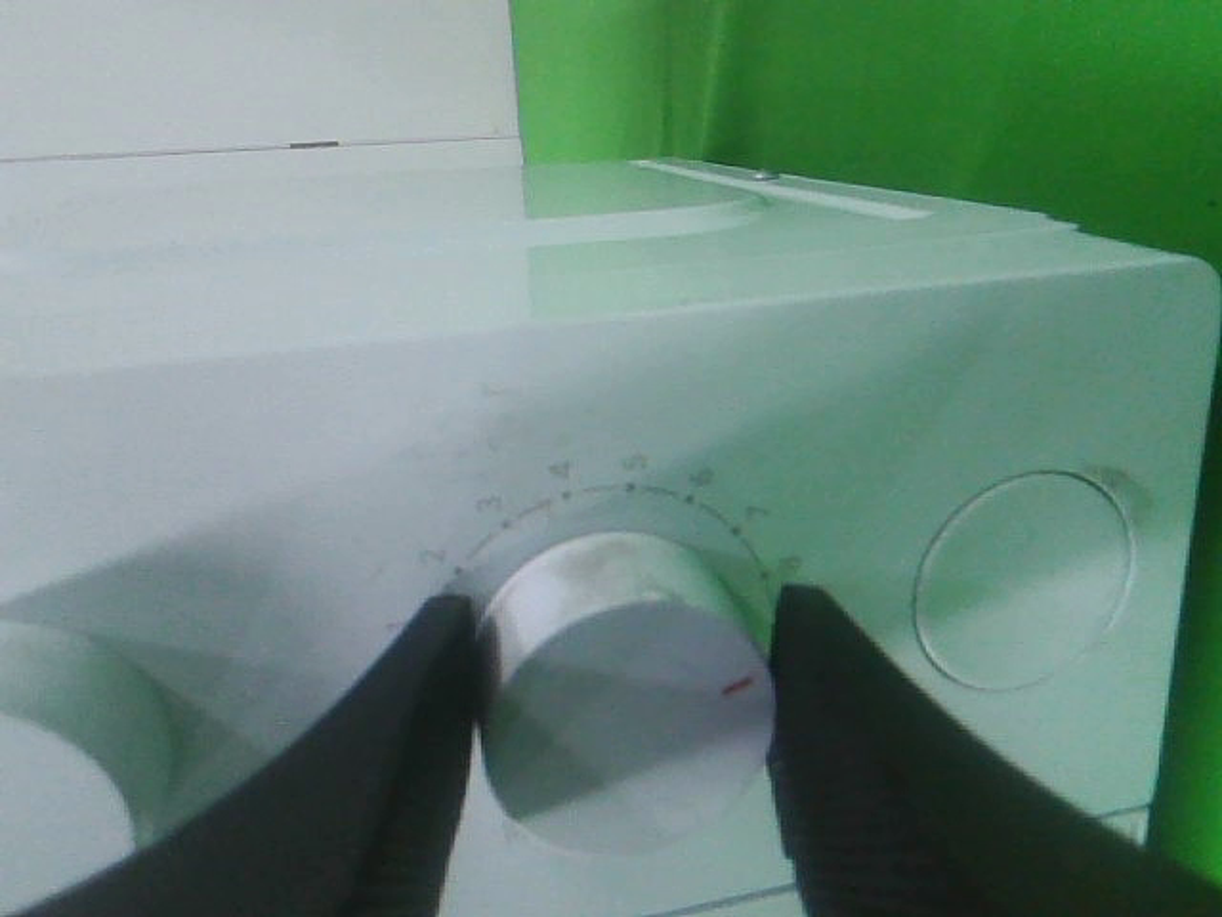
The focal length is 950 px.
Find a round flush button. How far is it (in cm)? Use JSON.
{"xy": [1024, 581], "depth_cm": 13.4}
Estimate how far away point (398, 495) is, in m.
0.116
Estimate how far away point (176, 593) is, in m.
0.115
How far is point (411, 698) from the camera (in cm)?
9.0
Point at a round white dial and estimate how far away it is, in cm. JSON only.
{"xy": [613, 707], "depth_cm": 11.0}
